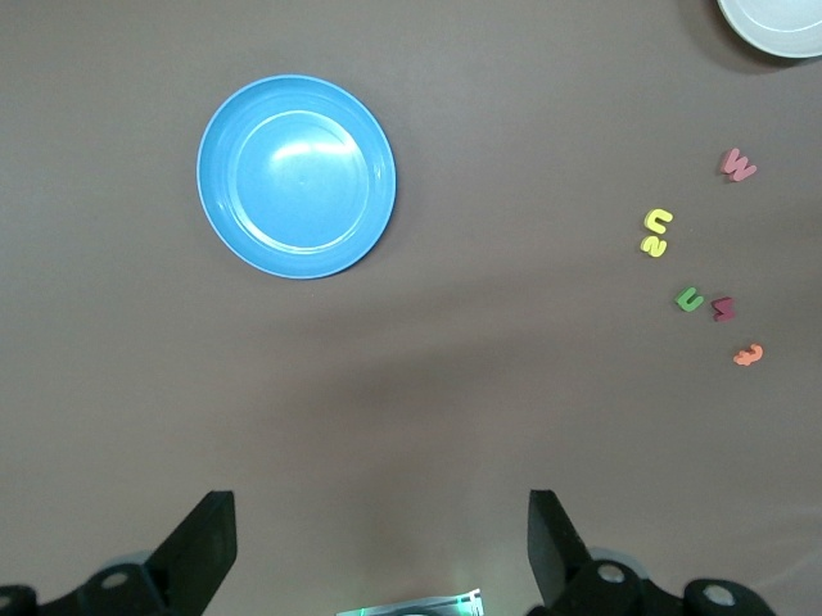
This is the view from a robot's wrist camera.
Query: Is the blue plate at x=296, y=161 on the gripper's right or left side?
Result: left
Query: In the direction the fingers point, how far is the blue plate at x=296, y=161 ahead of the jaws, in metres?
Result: 0.359
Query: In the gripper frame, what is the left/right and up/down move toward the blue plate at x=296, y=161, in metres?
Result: left 0.111, up 0.187
